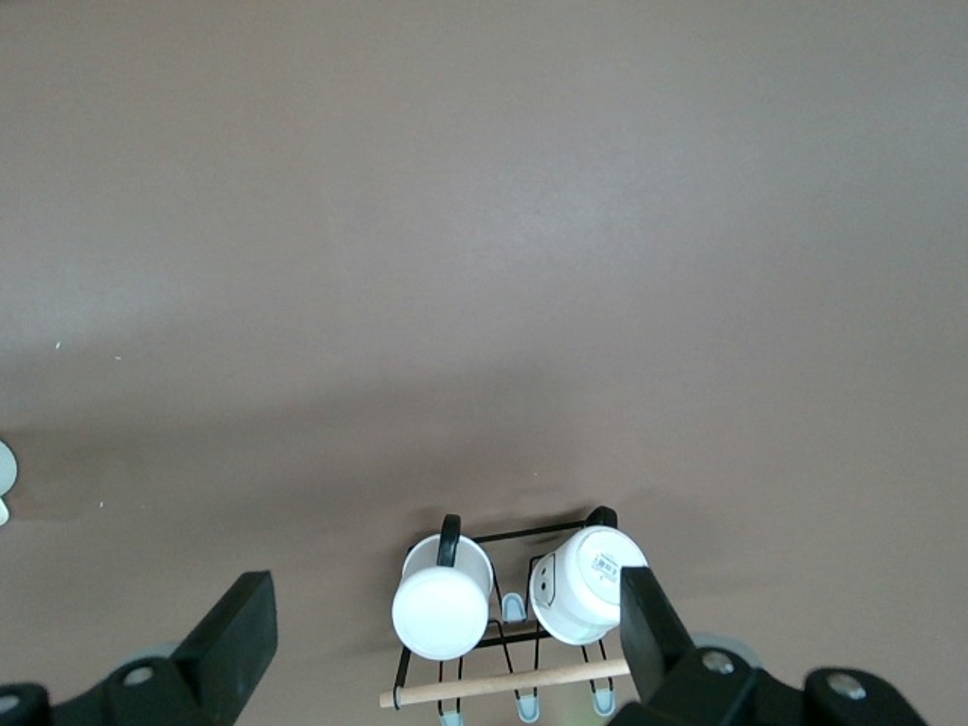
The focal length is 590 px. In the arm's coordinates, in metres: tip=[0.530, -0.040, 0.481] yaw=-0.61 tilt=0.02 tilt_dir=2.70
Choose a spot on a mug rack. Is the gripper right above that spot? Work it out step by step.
Mug rack: pixel (439, 691)
Where the gripper would land: (480, 367)
Error right in the picture ≈ -0.038 m
Error up in the picture ≈ -0.267 m
Picture right, in the arm's axes = (cos(yaw), sin(yaw)) = (cos(-0.61), sin(-0.61)) = (0.820, -0.573)
Picture up, in the arm's axes = (-sin(yaw), cos(yaw)) = (0.573, 0.820)
Move = error right × picture right + error up × picture up = -0.038 × (0.820, -0.573) + (-0.267) × (0.573, 0.820) = (-0.184, -0.197) m
Target = tip + move = (0.530, -0.040) + (-0.184, -0.197) = (0.346, -0.237) m
Distance to move = √((-0.184)² + (-0.197)²) = 0.270 m
Lined up (within 0.02 m)? 0.270 ≥ 0.02, so no
